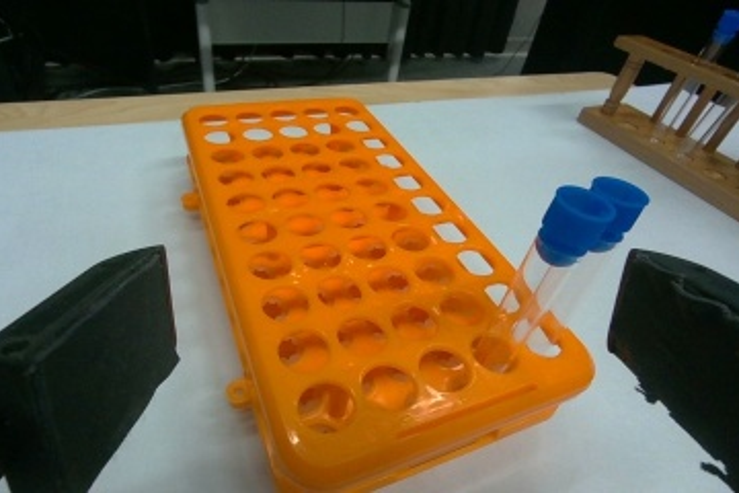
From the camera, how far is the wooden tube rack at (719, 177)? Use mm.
378 mm
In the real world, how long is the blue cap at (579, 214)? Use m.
0.022 m
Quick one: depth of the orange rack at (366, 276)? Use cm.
18.9 cm
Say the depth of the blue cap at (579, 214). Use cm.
11.6 cm
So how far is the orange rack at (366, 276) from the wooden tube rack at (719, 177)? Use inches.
14.6 in
